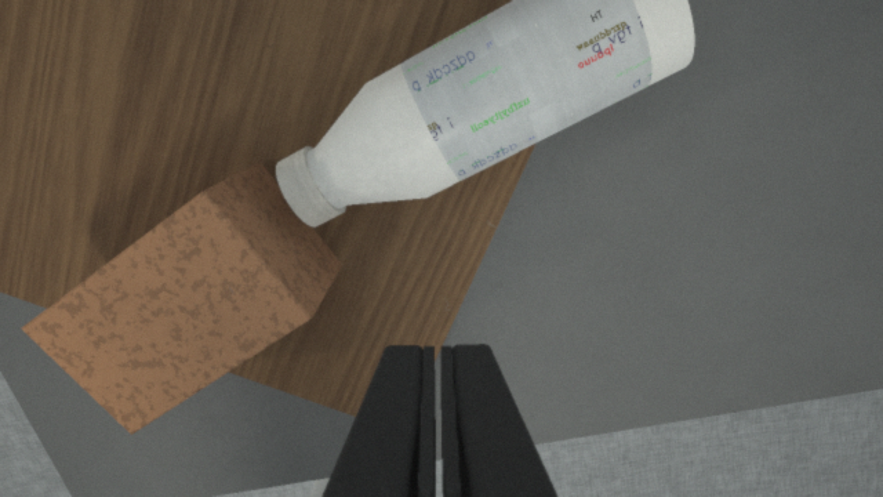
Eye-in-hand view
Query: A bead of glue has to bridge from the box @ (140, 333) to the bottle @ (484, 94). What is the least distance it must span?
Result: Roughly 1.3 cm
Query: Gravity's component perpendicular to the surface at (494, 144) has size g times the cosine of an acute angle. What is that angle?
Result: Roughly 39 deg
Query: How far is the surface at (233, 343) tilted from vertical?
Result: Roughly 90 deg
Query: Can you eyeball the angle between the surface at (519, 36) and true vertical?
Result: Roughly 58 deg
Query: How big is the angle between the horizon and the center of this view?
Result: Roughly 71 deg
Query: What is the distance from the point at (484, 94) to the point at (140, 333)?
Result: Roughly 15.8 cm
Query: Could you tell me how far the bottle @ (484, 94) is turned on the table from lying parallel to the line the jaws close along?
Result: Roughly 27 deg
